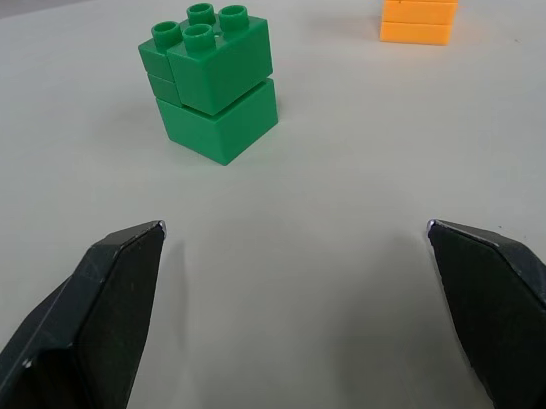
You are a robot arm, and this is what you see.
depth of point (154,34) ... 12.7 cm
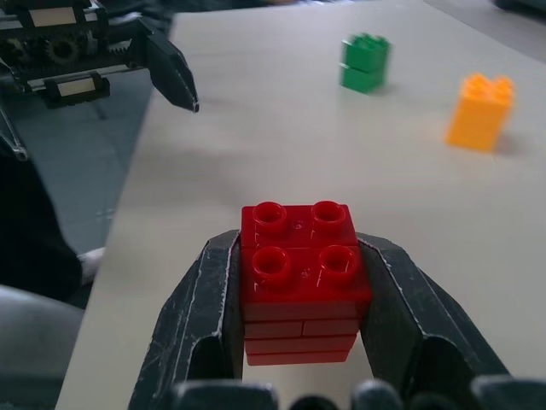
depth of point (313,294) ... 7.6 cm
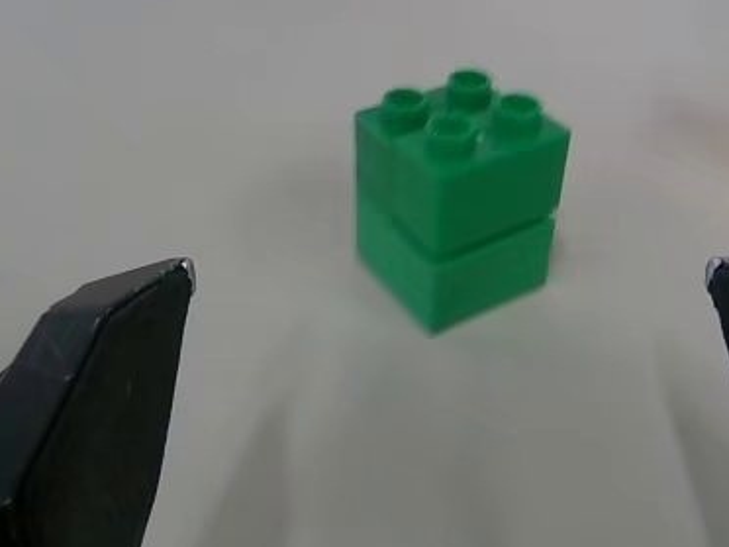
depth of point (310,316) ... 16.7 cm
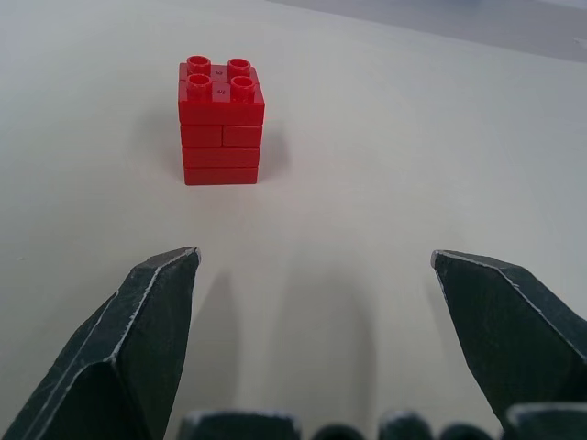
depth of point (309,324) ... 11.5 cm
